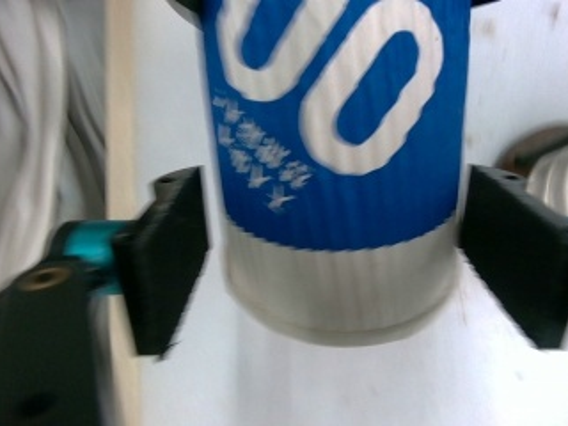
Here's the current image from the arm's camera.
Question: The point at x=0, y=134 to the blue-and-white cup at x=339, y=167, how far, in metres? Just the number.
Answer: 0.239

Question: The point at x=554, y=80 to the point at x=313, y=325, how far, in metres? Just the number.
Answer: 0.228

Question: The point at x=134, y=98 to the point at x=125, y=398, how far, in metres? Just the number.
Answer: 0.146

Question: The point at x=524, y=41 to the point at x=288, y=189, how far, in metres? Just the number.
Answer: 0.225

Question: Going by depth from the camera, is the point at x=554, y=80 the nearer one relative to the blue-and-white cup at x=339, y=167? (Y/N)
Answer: N

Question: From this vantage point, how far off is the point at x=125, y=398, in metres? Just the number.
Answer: 0.177

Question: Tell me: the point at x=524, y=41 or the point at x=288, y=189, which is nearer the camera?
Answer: point at x=288, y=189

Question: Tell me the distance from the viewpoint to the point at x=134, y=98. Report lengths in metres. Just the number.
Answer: 0.203

